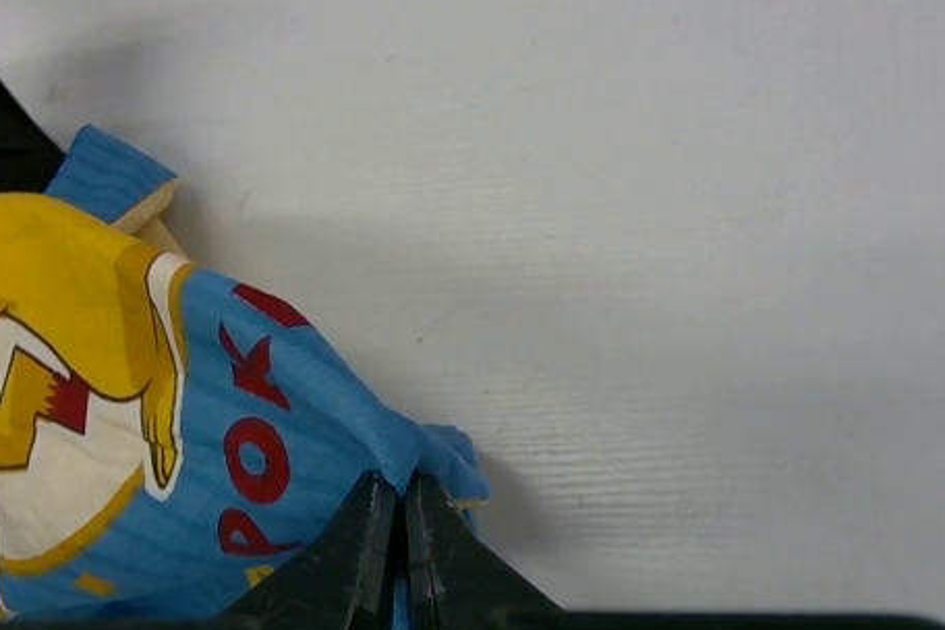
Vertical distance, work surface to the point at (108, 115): 0.0 centimetres
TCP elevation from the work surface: 15.5 centimetres
